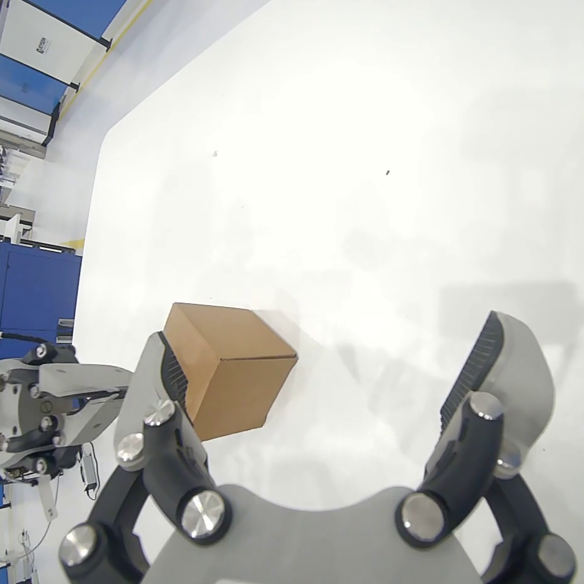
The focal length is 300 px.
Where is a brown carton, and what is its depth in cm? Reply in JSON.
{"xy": [236, 365], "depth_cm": 20.7}
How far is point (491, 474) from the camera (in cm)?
6.8
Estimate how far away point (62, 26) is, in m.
2.983
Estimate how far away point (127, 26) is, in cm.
305.7
